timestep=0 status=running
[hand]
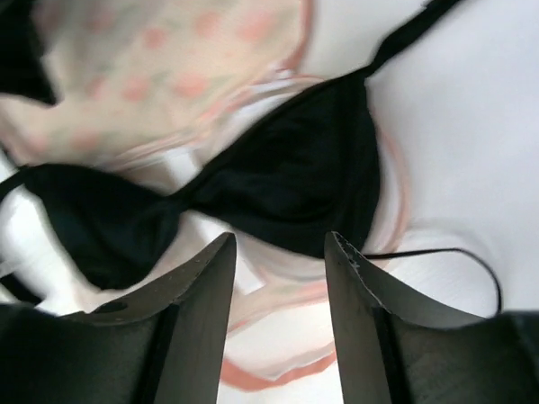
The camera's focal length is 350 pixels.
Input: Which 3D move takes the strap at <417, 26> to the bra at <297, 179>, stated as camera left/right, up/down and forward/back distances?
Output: left by 87 millimetres, down by 111 millimetres, back by 14 millimetres
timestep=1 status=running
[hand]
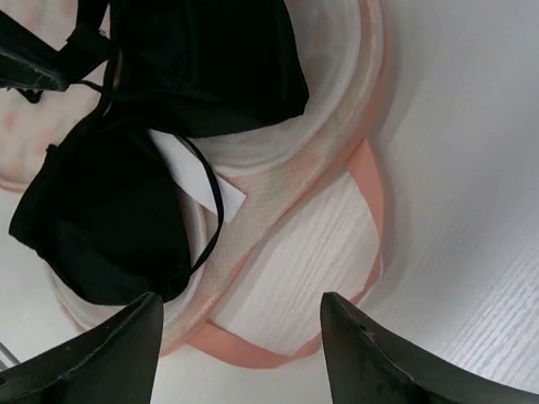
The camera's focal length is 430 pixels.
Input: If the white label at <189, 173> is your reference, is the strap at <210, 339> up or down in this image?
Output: down
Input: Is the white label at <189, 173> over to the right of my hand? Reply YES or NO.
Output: NO
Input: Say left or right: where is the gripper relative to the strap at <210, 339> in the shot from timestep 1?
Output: right
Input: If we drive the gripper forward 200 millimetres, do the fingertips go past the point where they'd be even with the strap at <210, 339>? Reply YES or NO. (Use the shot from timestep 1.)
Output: YES
